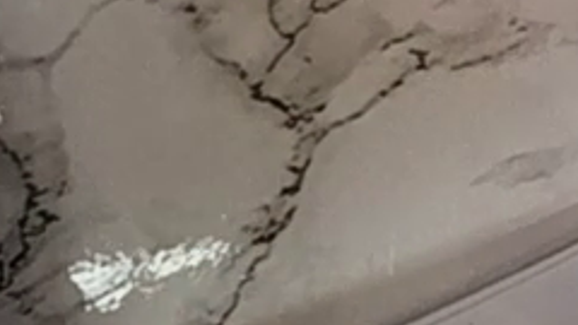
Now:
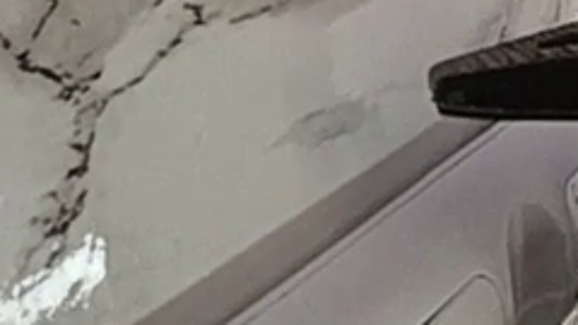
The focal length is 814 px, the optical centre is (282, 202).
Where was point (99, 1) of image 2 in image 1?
[332, 42]
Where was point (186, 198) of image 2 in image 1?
[384, 222]
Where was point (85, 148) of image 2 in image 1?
[300, 170]
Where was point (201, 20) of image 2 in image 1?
[423, 65]
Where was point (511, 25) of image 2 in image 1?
out of view
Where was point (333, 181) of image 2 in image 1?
[522, 220]
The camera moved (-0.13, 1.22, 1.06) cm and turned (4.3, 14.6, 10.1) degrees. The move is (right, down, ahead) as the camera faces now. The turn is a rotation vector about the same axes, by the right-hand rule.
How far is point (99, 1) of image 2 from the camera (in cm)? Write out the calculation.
Match in image 1: (332, 42)
Lens distortion: too large to triangulate
Depth ~ 9.2 cm
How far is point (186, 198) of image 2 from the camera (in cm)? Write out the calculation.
Match in image 1: (384, 222)
Lens distortion: small
Corrected for the turn = (384, 222) rotated by (-4.3, -14.6, -10.1) degrees = (184, 283)
Disparity in y = 283 - 198 = 85 px
Pixels from centre = 283 - 202 = 81 px
Depth = (focal length * move down - pixels from centre * move ahead) / disparity = (814 * 1.22 - 81 * 1.06) / 85 = (993.08 - 85.86) / 85 = 907.22 / 85 = 10.7 cm
